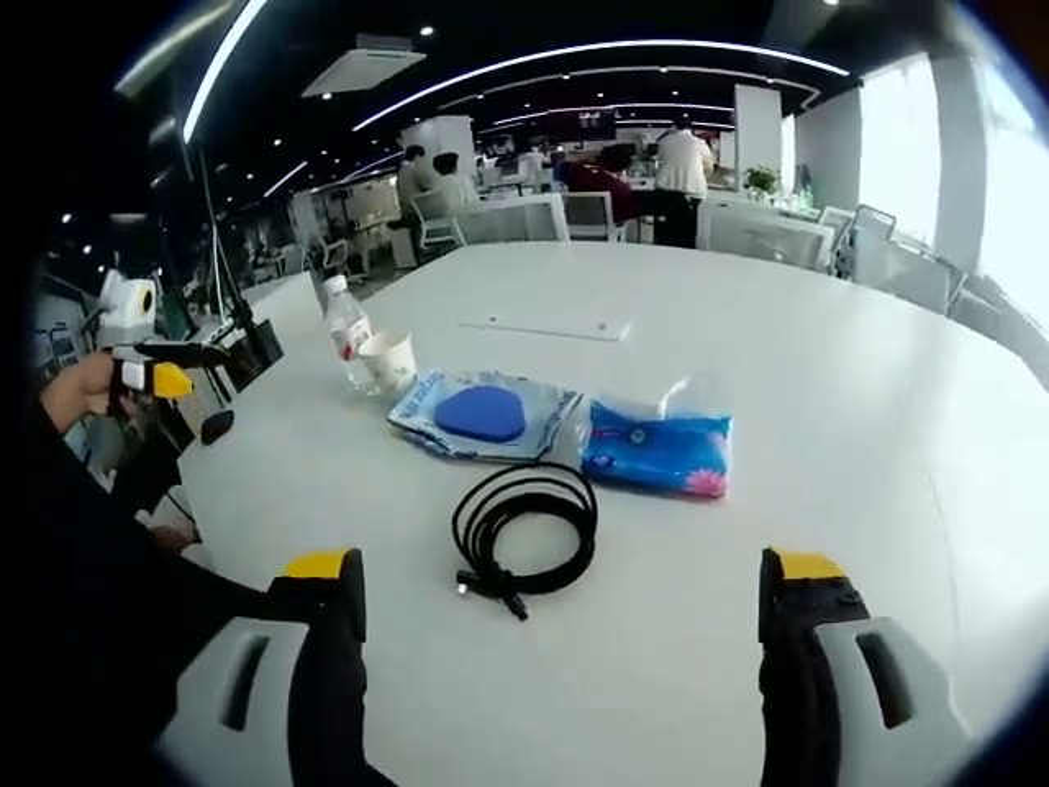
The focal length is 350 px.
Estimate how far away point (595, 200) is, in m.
2.009
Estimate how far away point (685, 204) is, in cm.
172.0
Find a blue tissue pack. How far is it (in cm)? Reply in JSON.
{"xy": [664, 454], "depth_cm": 30.0}
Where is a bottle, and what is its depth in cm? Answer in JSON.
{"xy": [348, 318], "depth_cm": 40.4}
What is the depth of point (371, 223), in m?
4.390
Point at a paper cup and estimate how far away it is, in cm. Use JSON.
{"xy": [387, 356], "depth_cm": 40.2}
